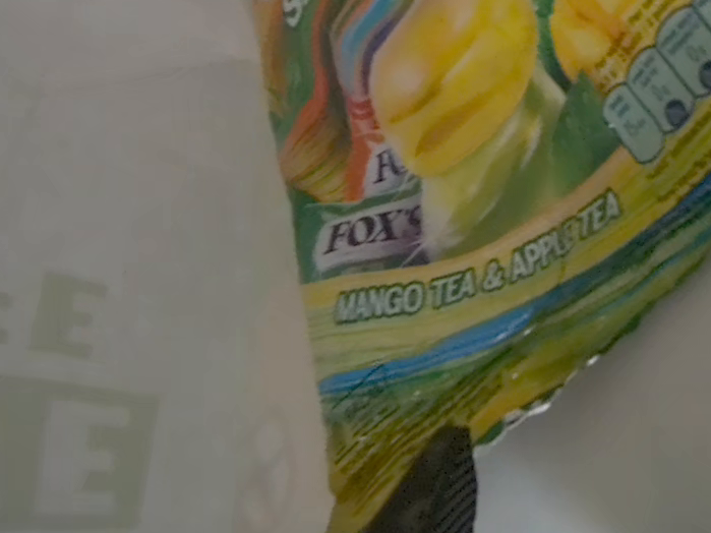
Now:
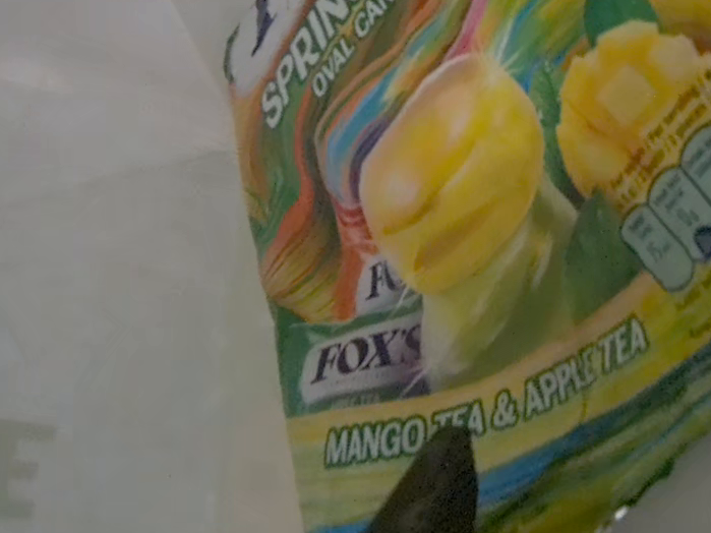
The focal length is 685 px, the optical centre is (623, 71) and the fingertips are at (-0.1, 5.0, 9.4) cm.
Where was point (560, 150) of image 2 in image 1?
[552, 38]
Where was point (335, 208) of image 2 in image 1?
[346, 101]
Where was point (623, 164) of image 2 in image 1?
[606, 47]
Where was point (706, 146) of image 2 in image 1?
[678, 28]
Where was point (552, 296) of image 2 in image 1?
[539, 173]
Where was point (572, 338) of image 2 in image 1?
[555, 211]
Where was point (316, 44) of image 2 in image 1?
out of view
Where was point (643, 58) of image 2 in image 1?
out of view
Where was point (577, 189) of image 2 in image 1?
[565, 74]
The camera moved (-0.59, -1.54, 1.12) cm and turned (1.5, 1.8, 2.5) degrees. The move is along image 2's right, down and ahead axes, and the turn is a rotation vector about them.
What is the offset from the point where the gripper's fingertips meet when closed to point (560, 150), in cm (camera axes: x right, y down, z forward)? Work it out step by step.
Match in image 1: (552, 38)
Lens distortion: small, but non-square pixels can throw off triangulation
Depth ≈ 11.8 cm
Right of the camera = (x - centre x) × depth / focal length = (560 - 623) × 11.8 / 685 = -1.1 cm
Down from the camera = (y - centre y) × depth / focal length = (150 - 71) × 11.8 / 685 = 1.4 cm
Offset = (right, down, depth) - fingertips = (-1.1, 1.4, 11.8) - (-0.1, 5.0, 9.4) = (-1.0, -3.6, 2.4) cm
Between the fingers? no
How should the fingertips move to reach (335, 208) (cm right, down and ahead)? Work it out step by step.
Match in image 1: (346, 101)
Lens distortion: small, but non-square pixels can throw off triangulation
Depth ≈ 14.8 cm
Right of the camera ≈ -6.2 cm
Down from the camera ≈ 2.7 cm
Offset = (right, down, depth) - fingertips = (-6.2, 2.7, 14.8) - (-0.1, 5.0, 9.4) = (-6.1, -2.3, 5.4) cm
Between the fingers? no
